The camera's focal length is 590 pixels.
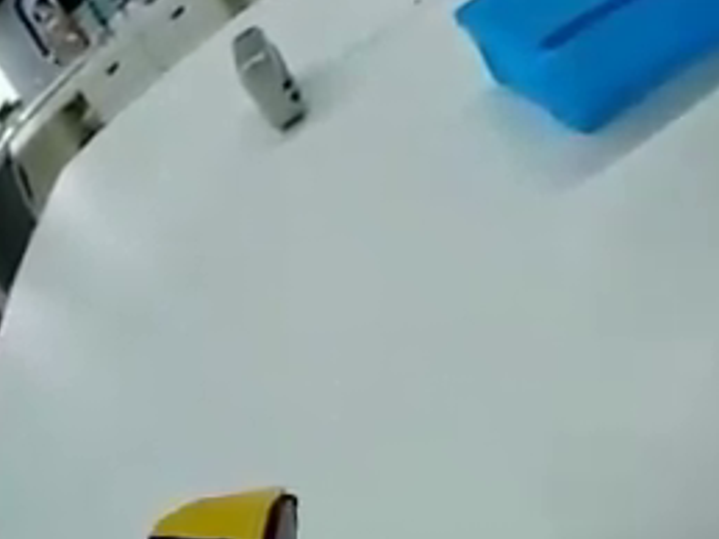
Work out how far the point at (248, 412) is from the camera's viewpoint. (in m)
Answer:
0.295m.
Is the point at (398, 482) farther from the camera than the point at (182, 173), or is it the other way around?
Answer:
The point at (182, 173).
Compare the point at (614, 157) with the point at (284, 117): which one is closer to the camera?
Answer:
The point at (614, 157).
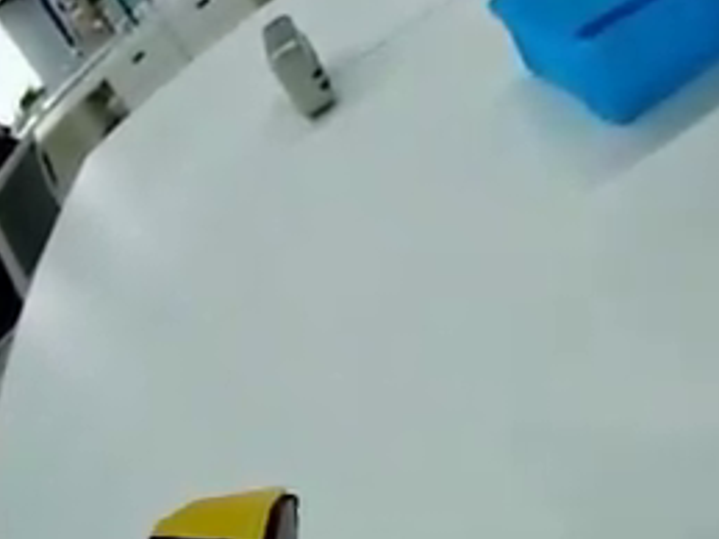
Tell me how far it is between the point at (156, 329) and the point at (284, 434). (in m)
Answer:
0.192m.
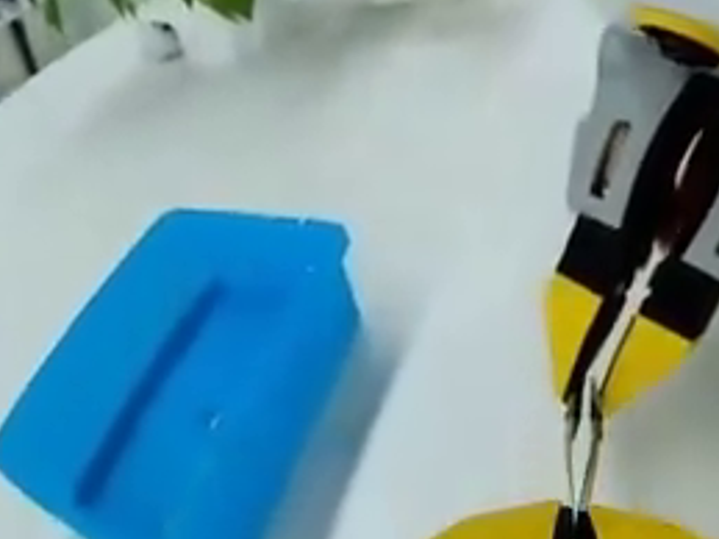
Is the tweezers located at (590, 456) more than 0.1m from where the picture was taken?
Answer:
Yes.
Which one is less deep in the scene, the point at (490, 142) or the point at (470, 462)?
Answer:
The point at (470, 462).
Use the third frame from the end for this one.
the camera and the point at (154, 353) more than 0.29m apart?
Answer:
Yes.
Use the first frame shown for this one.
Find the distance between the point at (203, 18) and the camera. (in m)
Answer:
2.381m.
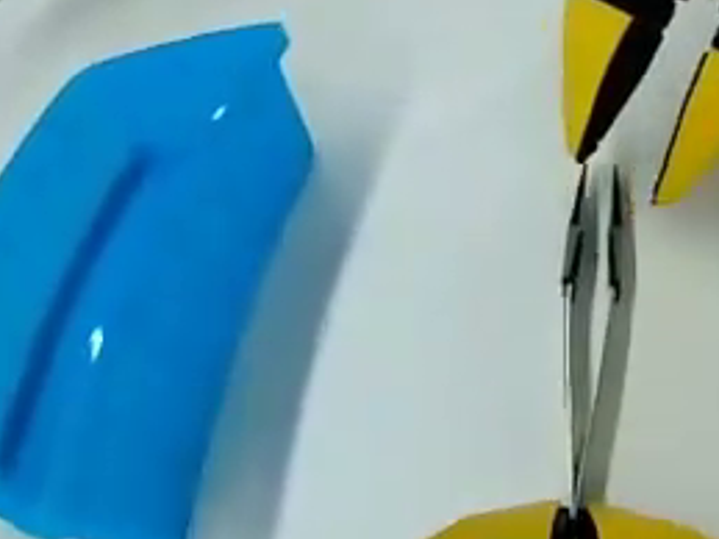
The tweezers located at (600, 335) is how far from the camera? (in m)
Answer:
0.139m.
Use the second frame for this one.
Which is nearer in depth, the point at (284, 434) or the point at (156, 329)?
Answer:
The point at (284, 434).
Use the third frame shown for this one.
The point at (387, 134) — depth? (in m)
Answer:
0.427m.
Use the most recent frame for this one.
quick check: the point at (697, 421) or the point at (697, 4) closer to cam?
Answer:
The point at (697, 421).
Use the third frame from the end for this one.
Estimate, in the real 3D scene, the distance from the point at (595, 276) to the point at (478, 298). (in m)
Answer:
0.054m.
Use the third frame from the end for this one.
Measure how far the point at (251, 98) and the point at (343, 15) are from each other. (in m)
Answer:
0.152m.
